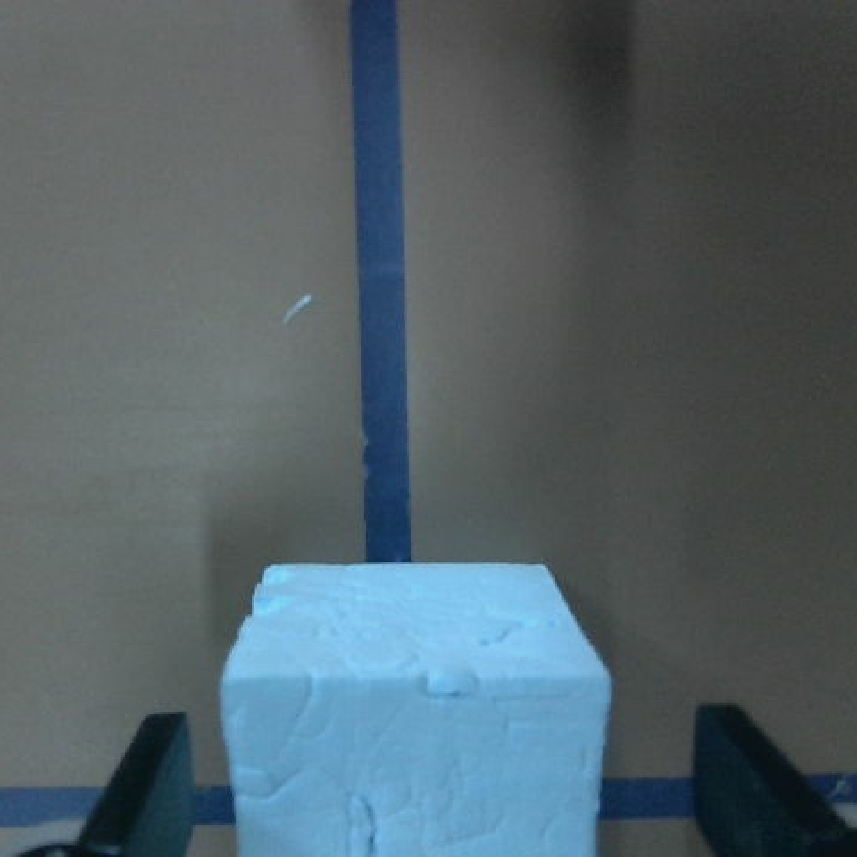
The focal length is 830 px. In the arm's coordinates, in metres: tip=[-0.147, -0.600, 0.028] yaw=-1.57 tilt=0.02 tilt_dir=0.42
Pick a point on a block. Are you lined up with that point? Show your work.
Block: pixel (413, 709)
Where the gripper would land: (436, 728)
Error right in the image ≈ -0.005 m
Error up in the image ≈ 0.018 m
Image right, in the arm's axes = (cos(yaw), sin(yaw)) = (cos(-1.57), sin(-1.57)) = (0.001, -1.000)
Image up, in the arm's axes = (-sin(yaw), cos(yaw)) = (1.000, 0.001)
Move = error right × image right + error up × image up = -0.005 × (0.001, -1.000) + 0.018 × (1.000, 0.001) = (0.018, 0.005) m
Goal = tip + move = (-0.147, -0.600) + (0.018, 0.005) = (-0.129, -0.595) m
Distance to move = √(0.018² + 0.005²) = 0.019 m
Lined up (within 0.02 m)? 0.019 < 0.02, so yes
